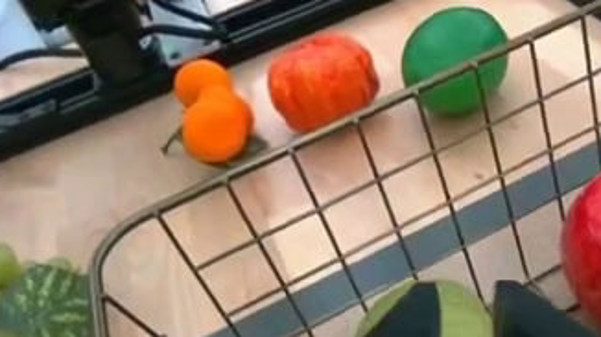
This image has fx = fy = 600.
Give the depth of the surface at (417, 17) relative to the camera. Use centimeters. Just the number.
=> 53.4
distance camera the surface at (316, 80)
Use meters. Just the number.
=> 0.409
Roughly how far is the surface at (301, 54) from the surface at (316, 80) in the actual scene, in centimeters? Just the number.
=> 2.6
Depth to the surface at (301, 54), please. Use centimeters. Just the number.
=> 42.3
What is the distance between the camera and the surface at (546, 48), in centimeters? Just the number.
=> 44.1
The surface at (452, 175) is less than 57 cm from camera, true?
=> Yes.
